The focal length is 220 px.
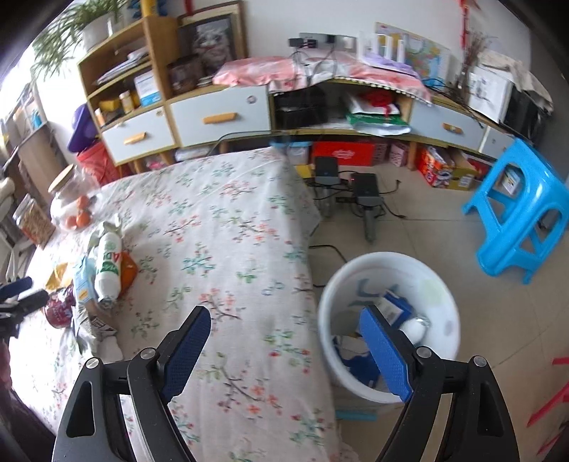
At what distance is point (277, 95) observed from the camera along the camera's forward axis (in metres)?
0.625

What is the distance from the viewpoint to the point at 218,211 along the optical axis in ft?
1.038

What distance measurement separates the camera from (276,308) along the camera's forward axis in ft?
0.732

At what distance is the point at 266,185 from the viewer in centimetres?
34.2

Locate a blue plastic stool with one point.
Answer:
[519, 209]

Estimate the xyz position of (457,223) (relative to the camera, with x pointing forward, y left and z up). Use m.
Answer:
(0.697, -0.712, 0.113)

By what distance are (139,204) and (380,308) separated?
1.514 feet

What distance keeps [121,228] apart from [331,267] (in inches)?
20.92

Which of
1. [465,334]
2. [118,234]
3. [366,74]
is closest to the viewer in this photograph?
[118,234]

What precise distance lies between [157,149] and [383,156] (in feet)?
3.380

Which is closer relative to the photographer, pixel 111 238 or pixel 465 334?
pixel 111 238

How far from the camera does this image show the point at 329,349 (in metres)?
0.199

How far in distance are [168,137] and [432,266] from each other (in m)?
1.077

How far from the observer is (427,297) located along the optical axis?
0.263 m

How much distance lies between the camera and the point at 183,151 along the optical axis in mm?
782

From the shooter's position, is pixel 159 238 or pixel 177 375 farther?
pixel 159 238

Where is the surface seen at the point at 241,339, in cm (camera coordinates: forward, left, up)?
(20.4, 4.5, -9.0)

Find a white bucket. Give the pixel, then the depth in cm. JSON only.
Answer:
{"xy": [441, 295], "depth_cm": 23.7}

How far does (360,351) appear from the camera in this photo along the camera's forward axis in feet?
0.895
